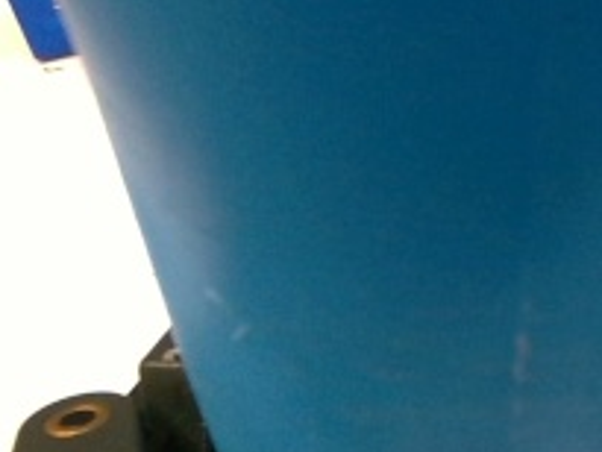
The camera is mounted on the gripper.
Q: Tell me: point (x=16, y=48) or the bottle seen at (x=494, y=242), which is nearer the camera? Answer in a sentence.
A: From the camera's viewpoint, the closer of point (x=16, y=48) and the bottle seen at (x=494, y=242) is the bottle seen at (x=494, y=242).
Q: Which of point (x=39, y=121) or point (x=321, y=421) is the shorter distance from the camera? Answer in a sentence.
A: Measured from the camera, the closer of point (x=39, y=121) and point (x=321, y=421) is point (x=321, y=421).
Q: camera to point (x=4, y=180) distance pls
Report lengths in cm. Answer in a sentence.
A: In this image, the depth of point (x=4, y=180) is roughly 28.5 centimeters.
